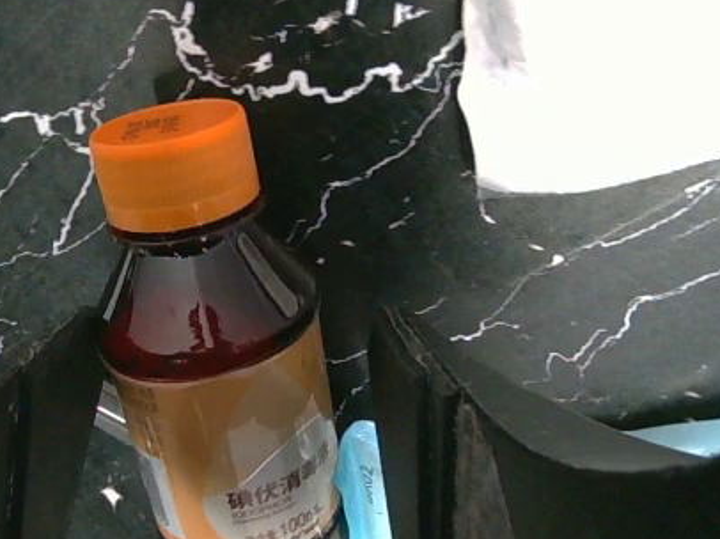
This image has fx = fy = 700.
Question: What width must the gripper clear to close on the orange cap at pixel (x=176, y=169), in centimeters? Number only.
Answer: 2.7

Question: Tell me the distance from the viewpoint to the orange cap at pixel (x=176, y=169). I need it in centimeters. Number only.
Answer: 11.5

